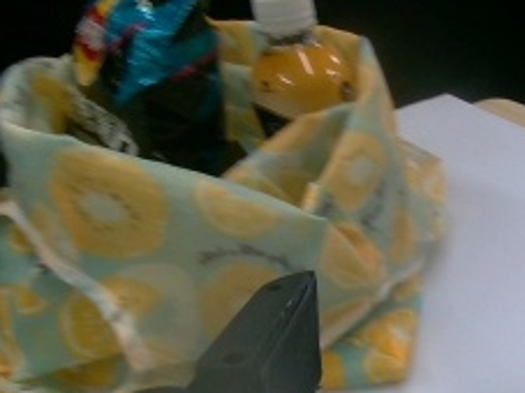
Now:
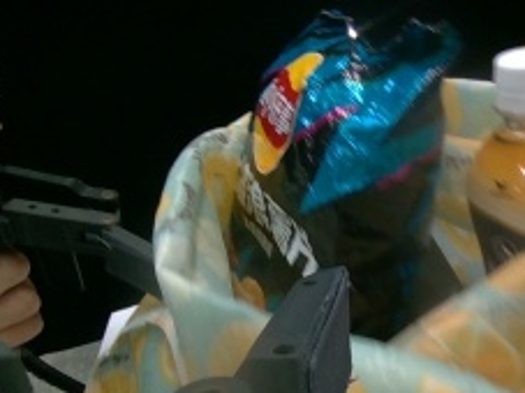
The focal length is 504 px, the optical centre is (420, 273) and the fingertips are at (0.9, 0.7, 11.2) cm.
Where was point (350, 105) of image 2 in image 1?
[143, 21]
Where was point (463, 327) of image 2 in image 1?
[246, 177]
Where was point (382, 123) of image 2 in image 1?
[167, 32]
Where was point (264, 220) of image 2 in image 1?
[91, 125]
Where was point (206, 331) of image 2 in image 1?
[43, 156]
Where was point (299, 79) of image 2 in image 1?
[104, 8]
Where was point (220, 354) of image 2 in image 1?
[58, 175]
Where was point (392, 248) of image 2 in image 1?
[190, 128]
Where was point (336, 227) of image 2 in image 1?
[144, 111]
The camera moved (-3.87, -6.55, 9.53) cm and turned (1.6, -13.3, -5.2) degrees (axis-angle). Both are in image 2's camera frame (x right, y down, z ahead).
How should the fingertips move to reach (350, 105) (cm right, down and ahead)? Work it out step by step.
Match in image 1: (143, 21)
Lens distortion: small
Without the rotation = (143, 21) rotated by (-1.6, 13.3, 5.2) degrees = (303, 42)
Parallax in y = 42 - 105 = -63 px
Pixels from centre = 42 - 273 = -231 px
Depth = (focal length × move down - pixels from centre × move ahead) / parallax = (504 × (-6.55) - (-231) × 9.53) / (-63) = (-3301.2 - (-2201.43)) / (-63) = -1099.77 / (-63) = 17.5 cm
Right of the camera = (x - centre x) × depth / focal length = (350 - 420) × 17.5 / 504 = -2.4 cm
Down from the camera = (y - centre y) × depth / focal length = (105 - 273) × 17.5 / 504 = -5.8 cm
From the fingertips = (right, down, depth) - fingertips = (-2.4, -5.8, 17.5) - (0.9, 0.7, 11.2) = (-3.3, -6.5, 6.3) cm
Between the fingers? no
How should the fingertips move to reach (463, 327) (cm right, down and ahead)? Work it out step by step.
Match in image 1: (246, 177)
Lens distortion: small
Without the rotation = (246, 177) rotated by (-1.6, 13.3, 5.2) degrees = (378, 186)
Parallax in y = 186 - 327 = -141 px
Pixels from centre = 186 - 273 = -87 px
Depth = (focal length × move down - pixels from centre × move ahead) / parallax = (504 × (-6.55) - (-87) × 9.53) / (-141) = (-3301.2 - (-829.11)) / (-141) = -2472.09 / (-141) = 17.5 cm
Right of the camera = (x - centre x) × depth / focal length = (463 - 420) × 17.5 / 504 = 1.5 cm
Down from the camera = (y - centre y) × depth / focal length = (327 - 273) × 17.5 / 504 = 1.9 cm
From the fingertips = (right, down, depth) - fingertips = (1.5, 1.9, 17.5) - (0.9, 0.7, 11.2) = (0.6, 1.2, 6.3) cm
Between the fingers? no
